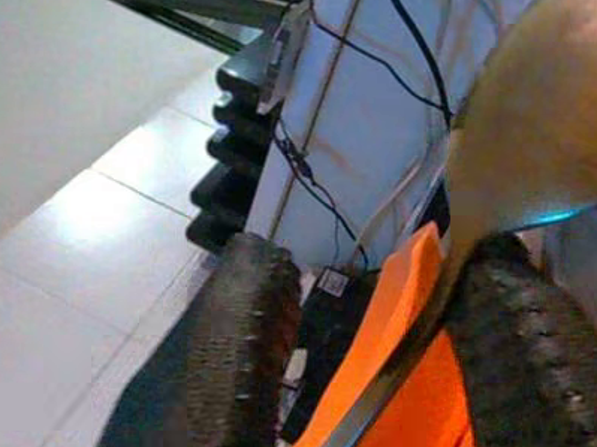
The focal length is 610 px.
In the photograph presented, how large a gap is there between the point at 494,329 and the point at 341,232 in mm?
711

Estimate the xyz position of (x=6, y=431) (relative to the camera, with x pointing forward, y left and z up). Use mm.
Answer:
(815, 380, -271)

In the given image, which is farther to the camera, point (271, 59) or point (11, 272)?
point (11, 272)

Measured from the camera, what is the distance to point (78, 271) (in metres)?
0.971

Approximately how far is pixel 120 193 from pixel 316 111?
53.0cm

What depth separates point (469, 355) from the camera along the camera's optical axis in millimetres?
86

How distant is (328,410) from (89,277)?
67.3 cm

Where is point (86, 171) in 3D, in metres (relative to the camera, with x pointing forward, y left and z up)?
(1.102, 0.379, 0.094)

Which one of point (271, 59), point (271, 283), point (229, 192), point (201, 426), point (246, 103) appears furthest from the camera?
point (229, 192)

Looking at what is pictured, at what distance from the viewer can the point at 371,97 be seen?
64.3 cm

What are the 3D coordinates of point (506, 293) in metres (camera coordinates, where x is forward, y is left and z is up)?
(0.078, -0.027, -0.009)

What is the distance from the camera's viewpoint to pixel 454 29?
0.575m

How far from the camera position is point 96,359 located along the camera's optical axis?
2.923ft

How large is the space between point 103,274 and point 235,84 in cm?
40.6

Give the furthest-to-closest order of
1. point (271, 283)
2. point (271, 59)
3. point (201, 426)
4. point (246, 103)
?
point (246, 103)
point (271, 59)
point (271, 283)
point (201, 426)

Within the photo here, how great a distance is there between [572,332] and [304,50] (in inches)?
23.09

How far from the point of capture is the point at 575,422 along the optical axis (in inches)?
2.42

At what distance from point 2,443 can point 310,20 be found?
657 millimetres

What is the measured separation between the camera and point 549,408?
65 millimetres

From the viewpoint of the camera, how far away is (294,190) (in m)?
0.768

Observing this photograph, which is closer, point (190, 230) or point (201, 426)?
point (201, 426)

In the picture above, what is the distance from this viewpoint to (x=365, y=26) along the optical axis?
1.948 feet
